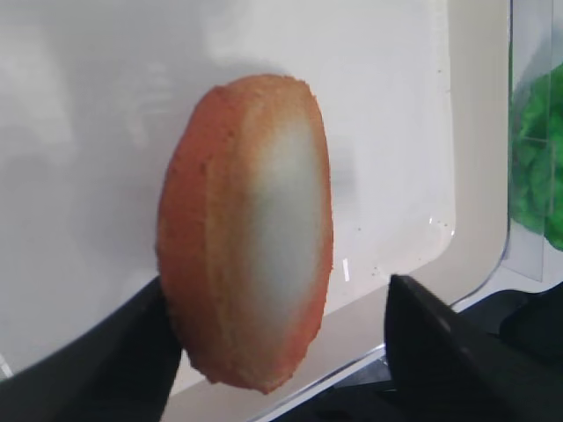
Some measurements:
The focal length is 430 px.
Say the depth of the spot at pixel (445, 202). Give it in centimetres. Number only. 22.0
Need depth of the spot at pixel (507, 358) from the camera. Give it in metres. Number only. 0.076
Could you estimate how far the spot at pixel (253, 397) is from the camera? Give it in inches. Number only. 7.1
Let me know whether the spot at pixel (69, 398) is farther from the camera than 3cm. yep
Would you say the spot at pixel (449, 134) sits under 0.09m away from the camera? nope
